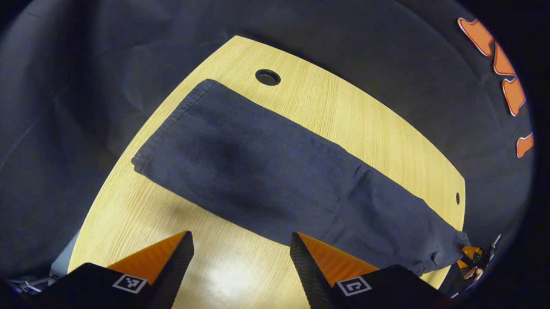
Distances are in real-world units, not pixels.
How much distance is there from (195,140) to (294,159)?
0.15m

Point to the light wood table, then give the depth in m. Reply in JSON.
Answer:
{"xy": [377, 122], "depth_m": 0.433}

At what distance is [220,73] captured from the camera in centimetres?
34.3

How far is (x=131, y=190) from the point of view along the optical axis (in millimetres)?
202

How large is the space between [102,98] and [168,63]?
271 mm

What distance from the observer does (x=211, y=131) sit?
0.28 m

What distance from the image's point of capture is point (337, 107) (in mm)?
400

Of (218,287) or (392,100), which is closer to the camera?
(218,287)

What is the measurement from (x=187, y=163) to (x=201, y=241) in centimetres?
12.1

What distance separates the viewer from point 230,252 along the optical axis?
215 mm

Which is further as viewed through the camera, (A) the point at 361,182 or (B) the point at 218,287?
(A) the point at 361,182

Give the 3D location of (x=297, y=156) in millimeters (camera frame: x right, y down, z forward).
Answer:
(36, 3, 305)

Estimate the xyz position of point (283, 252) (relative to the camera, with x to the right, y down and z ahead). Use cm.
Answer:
(1.7, 15.3, 23.6)

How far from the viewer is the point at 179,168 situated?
23.7 centimetres

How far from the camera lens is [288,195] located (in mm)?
271

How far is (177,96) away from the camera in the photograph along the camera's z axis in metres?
0.29

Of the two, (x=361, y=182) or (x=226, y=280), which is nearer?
(x=226, y=280)

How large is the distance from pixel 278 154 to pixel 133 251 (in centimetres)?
26.5
